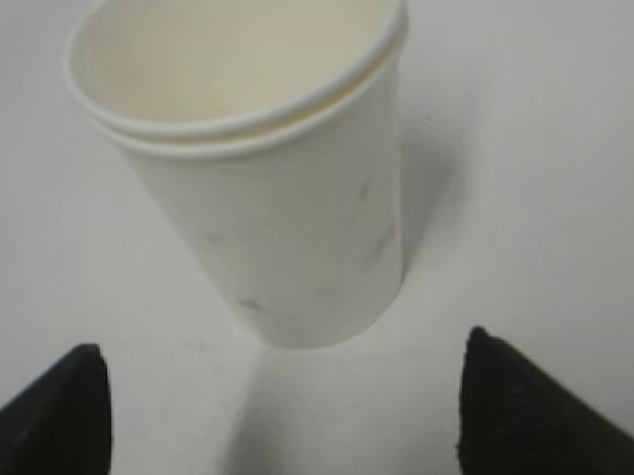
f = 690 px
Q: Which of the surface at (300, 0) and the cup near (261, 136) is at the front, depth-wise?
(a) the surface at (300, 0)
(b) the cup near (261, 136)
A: b
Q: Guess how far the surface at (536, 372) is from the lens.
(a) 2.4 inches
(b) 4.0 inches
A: b
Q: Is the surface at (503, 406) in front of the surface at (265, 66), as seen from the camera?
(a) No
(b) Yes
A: b
